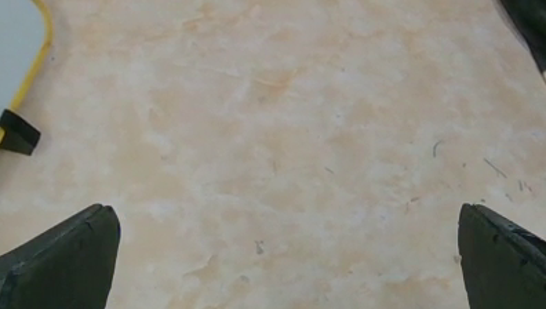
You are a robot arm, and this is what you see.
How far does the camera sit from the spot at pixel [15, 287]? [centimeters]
9.6 centimeters.

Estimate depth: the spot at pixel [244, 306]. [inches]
15.7 inches.

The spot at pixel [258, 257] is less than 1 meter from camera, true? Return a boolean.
True

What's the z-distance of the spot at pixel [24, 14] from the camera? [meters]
0.429 meters.

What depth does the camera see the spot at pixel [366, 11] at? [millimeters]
588 millimeters.

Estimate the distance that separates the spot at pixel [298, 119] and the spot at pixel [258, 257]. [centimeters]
13.0 centimeters.

